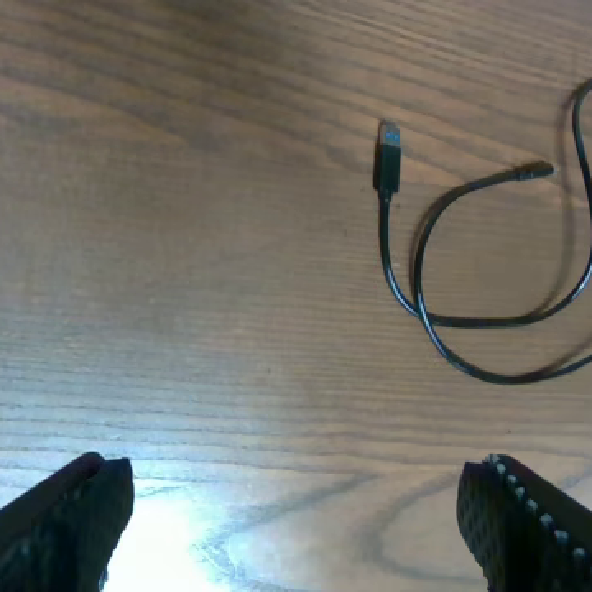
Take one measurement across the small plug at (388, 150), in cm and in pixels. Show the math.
True size ≈ 4.7 cm
Opposite edges: (385, 199), (390, 122)
Size in the image = √((390 - 385)² + (199 - 122)²) = 77 px
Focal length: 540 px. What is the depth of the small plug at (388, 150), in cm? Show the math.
Distance = focal length · true size / size in the image = 540 · 4.7 / 77 = 33.0 cm
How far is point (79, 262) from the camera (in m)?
0.27
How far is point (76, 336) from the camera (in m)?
0.27
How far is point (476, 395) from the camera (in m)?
0.35
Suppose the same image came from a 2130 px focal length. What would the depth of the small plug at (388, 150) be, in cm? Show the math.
Distance = focal length · true size / size in the image = 2130 · 4.7 / 77 = 130.0 cm
